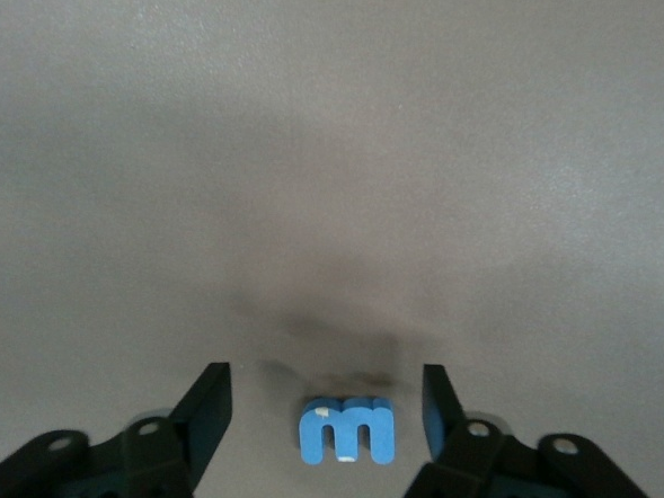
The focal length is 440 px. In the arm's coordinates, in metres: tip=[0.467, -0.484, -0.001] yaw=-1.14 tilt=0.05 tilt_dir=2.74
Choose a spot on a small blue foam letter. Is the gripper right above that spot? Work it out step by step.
Small blue foam letter: pixel (346, 430)
Where the gripper would land: (326, 393)
Error right in the image ≈ 0.008 m
Error up in the image ≈ -0.011 m
Image right, in the arm's axes = (cos(yaw), sin(yaw)) = (cos(-1.14), sin(-1.14)) = (0.418, -0.909)
Image up, in the arm's axes = (-sin(yaw), cos(yaw)) = (0.909, 0.418)
Move = error right × image right + error up × image up = 0.008 × (0.418, -0.909) + (-0.011) × (0.909, 0.418) = (-0.007, -0.012) m
Target = tip + move = (0.467, -0.484) + (-0.007, -0.012) = (0.460, -0.496) m
Distance to move = √((-0.007)² + (-0.012)²) = 0.014 m
Lined up (within 0.02 m)? 0.014 < 0.02, so yes
